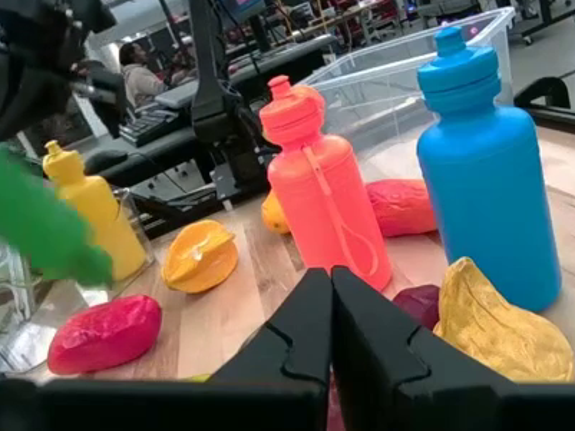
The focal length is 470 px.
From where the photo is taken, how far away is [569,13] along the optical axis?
4.711 meters

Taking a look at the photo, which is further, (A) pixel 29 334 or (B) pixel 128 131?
(B) pixel 128 131

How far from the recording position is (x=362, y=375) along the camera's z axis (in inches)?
2.93

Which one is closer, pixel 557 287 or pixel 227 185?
pixel 557 287

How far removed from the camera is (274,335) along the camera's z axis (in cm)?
7.1

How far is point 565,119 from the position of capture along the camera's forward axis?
0.561 meters

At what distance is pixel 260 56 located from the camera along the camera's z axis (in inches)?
51.35

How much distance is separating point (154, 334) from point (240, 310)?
8.6cm

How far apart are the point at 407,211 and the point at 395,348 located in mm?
399

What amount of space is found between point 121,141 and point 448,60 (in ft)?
4.364

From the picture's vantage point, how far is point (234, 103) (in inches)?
28.23

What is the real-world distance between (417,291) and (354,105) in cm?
31.3

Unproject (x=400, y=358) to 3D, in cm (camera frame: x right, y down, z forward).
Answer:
(1.5, 2.0, 6.4)

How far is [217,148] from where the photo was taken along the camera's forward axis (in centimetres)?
74.4

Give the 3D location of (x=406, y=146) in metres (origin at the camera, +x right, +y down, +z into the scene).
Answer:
(0.146, -0.085, 0.573)

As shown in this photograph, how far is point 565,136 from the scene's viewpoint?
543mm

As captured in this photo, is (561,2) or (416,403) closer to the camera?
(416,403)

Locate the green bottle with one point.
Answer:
(26, 212)
